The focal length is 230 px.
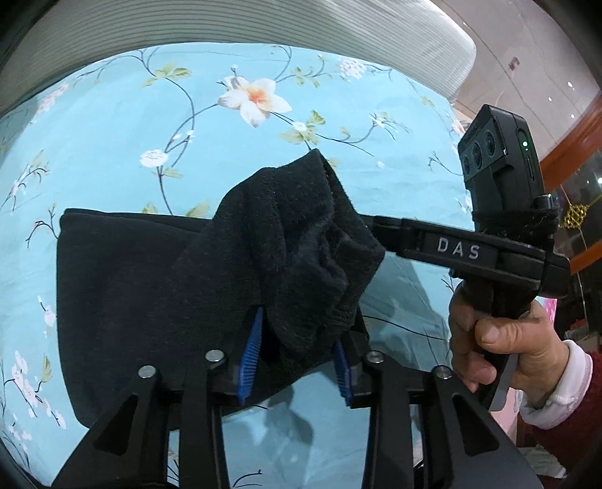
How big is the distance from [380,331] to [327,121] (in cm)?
30.0

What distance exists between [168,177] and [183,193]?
0.030 meters

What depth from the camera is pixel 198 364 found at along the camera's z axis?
0.224 ft

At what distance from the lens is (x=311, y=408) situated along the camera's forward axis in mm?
163

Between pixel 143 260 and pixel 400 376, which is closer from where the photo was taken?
pixel 400 376

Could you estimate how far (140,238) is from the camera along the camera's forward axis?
5.10 inches

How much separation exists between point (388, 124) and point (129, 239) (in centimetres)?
42.1

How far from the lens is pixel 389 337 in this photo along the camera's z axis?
0.699 feet

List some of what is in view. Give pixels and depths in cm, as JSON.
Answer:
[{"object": "black fleece pants", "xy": [131, 293], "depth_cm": 12.3}, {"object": "blue flowered bed sheet", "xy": [226, 151], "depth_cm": 24.6}]

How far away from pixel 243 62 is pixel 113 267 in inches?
14.53

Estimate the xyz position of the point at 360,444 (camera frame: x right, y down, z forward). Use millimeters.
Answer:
(60, 183, 158)

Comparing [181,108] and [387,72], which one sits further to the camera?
[387,72]

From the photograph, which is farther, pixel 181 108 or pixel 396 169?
pixel 396 169

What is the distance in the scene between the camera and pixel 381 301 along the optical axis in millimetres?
226

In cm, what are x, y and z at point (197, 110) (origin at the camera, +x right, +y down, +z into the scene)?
(-13.4, -19.1, 24.9)

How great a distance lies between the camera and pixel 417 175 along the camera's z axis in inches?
12.64

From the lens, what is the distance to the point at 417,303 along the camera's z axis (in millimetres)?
237

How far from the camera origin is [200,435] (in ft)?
0.134
